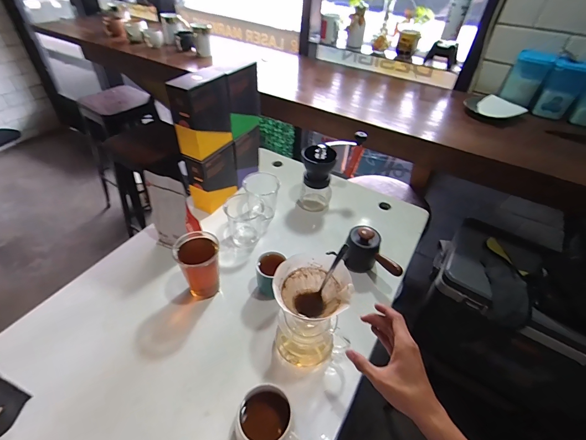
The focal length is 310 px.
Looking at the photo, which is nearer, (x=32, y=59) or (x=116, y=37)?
(x=116, y=37)

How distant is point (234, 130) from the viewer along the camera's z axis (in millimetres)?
764

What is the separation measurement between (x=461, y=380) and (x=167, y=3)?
203.4 cm

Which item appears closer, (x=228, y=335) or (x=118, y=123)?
(x=228, y=335)

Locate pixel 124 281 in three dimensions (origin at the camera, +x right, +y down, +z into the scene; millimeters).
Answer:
(-348, 127, 641)

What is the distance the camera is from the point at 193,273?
579mm

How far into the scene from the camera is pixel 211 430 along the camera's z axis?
0.48m

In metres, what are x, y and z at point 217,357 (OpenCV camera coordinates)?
(-0.135, 0.245, 0.554)

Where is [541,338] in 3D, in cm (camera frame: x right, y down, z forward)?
(59.9, 28.6, 74.5)

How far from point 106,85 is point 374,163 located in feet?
5.79

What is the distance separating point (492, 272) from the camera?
812mm

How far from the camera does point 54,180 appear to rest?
2197 mm

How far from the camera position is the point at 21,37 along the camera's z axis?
6.474 ft

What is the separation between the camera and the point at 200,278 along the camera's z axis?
591 millimetres

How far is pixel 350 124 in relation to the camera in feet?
3.08

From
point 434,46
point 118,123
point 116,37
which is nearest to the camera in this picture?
point 434,46

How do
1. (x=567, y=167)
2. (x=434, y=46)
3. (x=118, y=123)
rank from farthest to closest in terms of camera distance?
(x=118, y=123), (x=434, y=46), (x=567, y=167)

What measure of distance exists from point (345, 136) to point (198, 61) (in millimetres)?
630

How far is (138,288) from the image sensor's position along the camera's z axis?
632 millimetres

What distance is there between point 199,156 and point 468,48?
91.1cm

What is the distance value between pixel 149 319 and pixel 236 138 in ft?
1.50

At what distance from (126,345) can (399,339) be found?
458 mm

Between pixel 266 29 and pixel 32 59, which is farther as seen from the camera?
pixel 32 59
